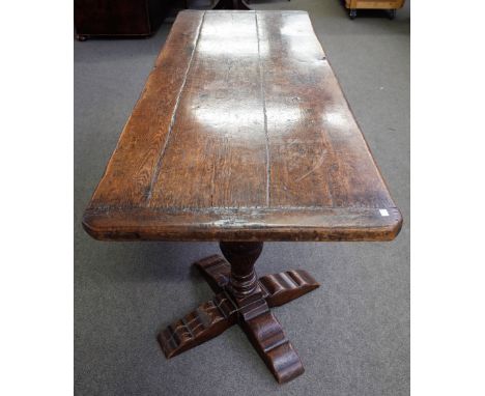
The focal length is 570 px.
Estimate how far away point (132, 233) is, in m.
1.327
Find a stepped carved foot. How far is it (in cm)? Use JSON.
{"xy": [244, 307], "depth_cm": 200.0}
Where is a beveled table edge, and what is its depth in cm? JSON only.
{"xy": [244, 223], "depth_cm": 132.3}
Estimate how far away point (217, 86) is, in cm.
181.2
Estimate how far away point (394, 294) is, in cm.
219.2
